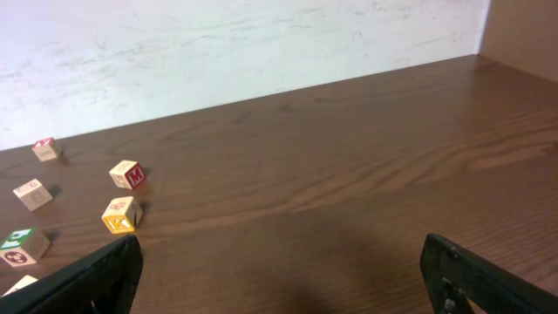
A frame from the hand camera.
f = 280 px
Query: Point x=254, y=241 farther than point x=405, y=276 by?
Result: Estimated 5.6cm.
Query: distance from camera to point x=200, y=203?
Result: I'd say 36.1cm.
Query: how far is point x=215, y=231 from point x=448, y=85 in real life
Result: I'd say 48.5cm.
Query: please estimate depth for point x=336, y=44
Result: 55.6cm or so.
